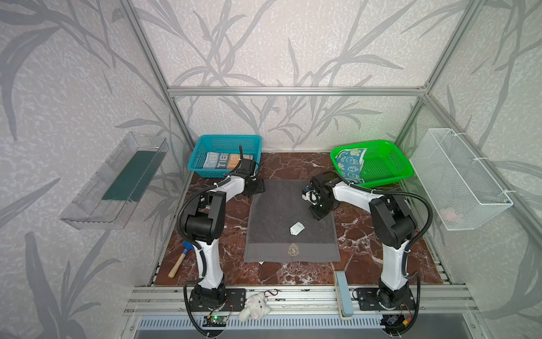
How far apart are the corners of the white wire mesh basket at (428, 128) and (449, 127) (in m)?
0.091
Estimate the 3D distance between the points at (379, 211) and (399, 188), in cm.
66.1
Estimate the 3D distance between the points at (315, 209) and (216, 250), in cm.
42.7
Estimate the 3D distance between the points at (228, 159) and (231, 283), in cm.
64.0
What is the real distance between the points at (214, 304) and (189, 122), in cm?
86.7
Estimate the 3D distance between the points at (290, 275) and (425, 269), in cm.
53.8
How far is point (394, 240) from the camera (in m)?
0.522
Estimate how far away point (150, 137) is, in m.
0.876
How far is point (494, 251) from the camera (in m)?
0.680
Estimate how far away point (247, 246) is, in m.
0.867
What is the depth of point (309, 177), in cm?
112.4
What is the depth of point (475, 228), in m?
0.718
